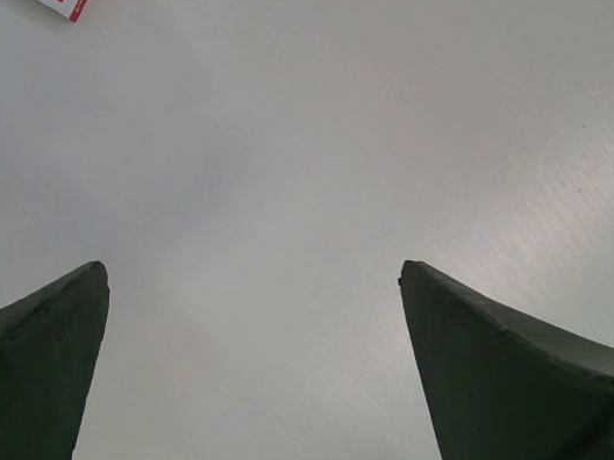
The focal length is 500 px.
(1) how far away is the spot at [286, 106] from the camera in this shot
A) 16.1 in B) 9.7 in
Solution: B)
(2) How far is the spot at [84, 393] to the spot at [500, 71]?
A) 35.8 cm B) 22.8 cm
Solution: B)
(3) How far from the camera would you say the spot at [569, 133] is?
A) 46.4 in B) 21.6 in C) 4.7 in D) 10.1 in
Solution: D)
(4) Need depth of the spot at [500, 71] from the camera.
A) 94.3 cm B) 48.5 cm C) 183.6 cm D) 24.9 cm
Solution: D)
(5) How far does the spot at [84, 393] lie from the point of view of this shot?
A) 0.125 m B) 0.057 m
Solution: A)
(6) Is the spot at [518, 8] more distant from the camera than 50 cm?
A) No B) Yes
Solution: A)
